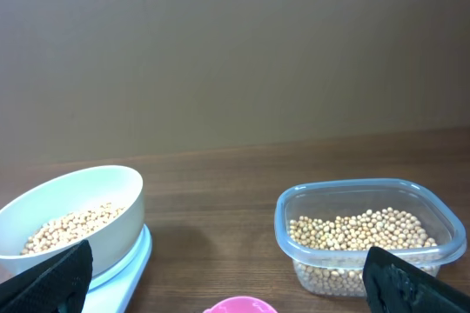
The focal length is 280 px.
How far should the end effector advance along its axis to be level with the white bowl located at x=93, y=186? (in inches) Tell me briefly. Approximately 10.5 in.
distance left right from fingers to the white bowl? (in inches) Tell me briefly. Approximately 7.5 in to the left.
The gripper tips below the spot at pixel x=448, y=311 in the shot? No.
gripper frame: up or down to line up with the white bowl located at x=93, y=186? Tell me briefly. Move the gripper down.
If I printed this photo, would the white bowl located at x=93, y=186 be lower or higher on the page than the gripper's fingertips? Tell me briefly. In the photo, the white bowl located at x=93, y=186 appears higher than the gripper's fingertips.
